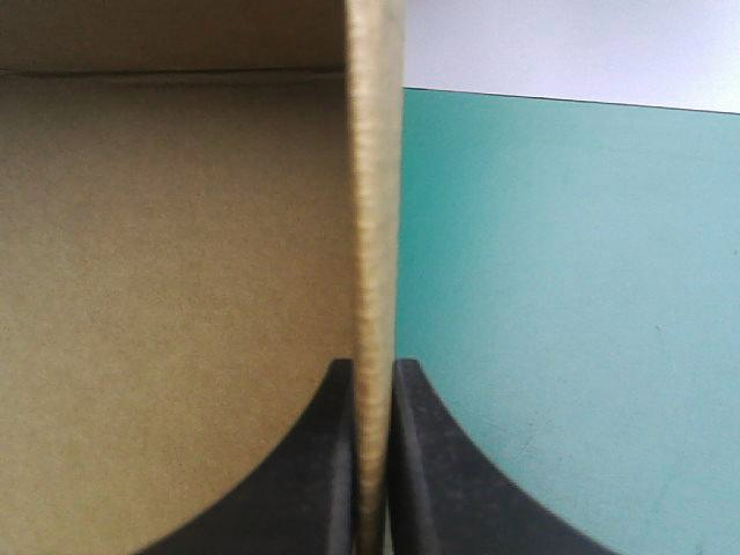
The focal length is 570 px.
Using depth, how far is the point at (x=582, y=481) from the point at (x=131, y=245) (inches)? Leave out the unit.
13.1
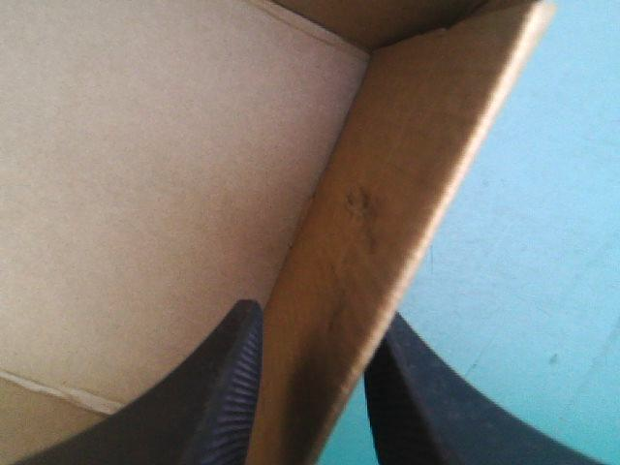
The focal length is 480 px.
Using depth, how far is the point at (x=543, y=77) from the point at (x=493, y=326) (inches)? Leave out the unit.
4.2
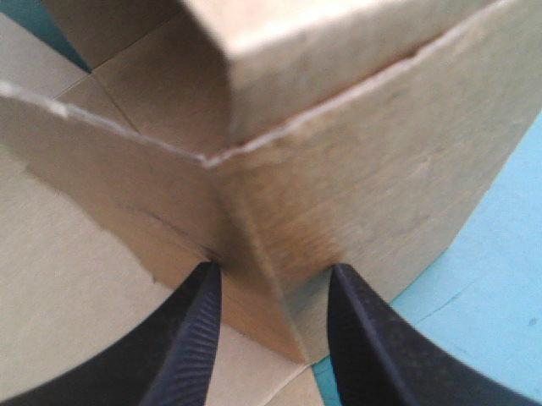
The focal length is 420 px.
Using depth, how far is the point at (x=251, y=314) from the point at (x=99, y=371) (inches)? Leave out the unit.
3.8
